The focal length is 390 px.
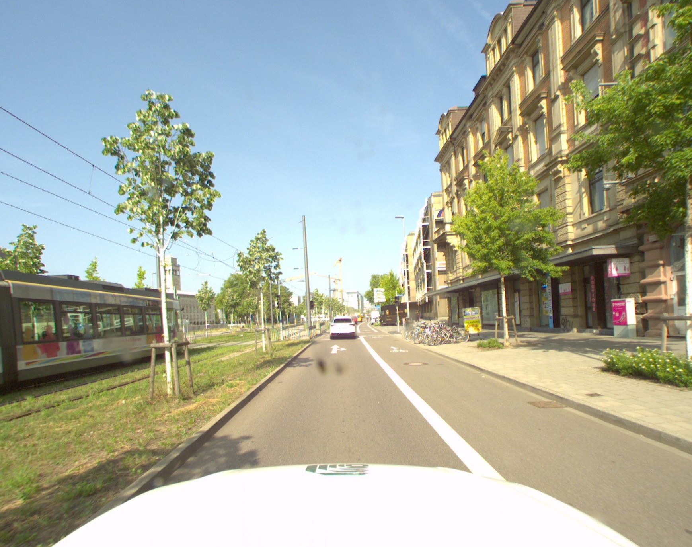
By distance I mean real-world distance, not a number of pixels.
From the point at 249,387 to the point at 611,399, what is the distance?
20.9ft

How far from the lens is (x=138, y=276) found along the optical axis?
43.4 meters

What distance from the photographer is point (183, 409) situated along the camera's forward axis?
5.96 meters

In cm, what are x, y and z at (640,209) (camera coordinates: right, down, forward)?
(665, -139, 922)

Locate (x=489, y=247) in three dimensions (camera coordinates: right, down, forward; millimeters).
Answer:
(5206, -887, 14500)

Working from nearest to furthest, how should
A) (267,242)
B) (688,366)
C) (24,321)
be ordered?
(688,366) → (24,321) → (267,242)

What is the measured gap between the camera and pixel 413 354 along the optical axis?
14.8m

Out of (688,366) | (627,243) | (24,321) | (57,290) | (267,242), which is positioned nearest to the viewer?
(688,366)

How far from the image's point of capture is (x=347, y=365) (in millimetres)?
11953

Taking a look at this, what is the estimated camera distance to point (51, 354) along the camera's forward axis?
11079 mm

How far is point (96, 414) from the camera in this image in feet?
21.3

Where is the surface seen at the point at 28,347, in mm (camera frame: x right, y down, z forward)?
(-8845, 2030, 10268)

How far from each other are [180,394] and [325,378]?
3.66m

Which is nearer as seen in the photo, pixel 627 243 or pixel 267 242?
pixel 627 243

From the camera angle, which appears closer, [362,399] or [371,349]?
[362,399]

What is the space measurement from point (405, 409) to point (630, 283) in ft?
43.8

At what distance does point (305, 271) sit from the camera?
3134 cm

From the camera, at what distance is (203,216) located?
763 cm

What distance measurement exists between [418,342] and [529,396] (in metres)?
13.1

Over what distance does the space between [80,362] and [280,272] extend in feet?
28.4

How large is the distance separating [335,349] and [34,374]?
11393mm

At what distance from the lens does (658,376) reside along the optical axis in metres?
7.06

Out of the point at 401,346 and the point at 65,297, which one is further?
the point at 401,346
